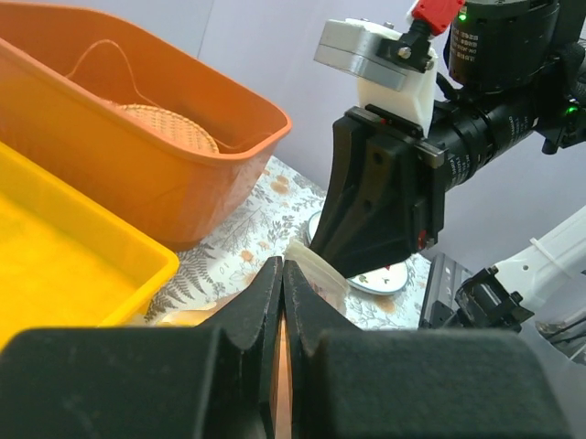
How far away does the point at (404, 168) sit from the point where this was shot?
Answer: Approx. 21.0 cm.
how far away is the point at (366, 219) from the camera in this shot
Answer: Approx. 23.5 cm.
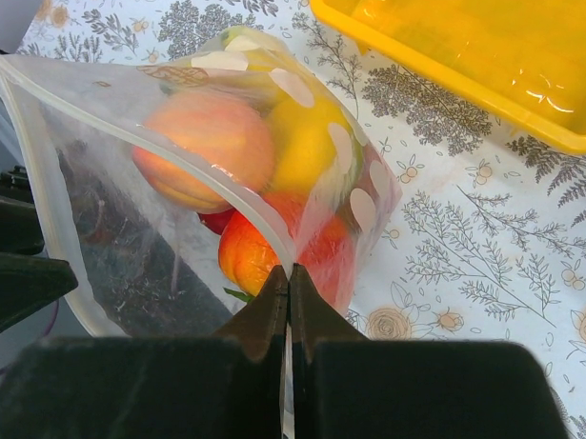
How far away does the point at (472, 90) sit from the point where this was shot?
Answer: Approx. 26.8 cm.
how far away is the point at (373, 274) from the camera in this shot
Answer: Approx. 35.2 cm.
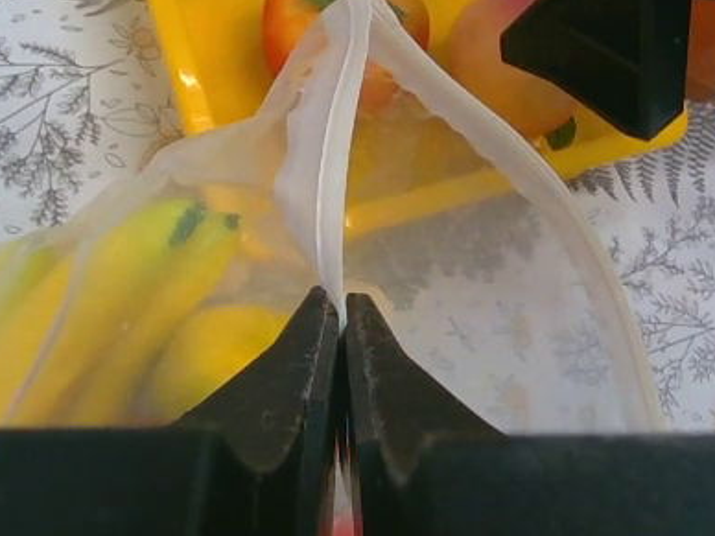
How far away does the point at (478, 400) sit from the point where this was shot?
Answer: Approx. 36.3 cm.
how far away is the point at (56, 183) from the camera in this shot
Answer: Approx. 32.0 cm.
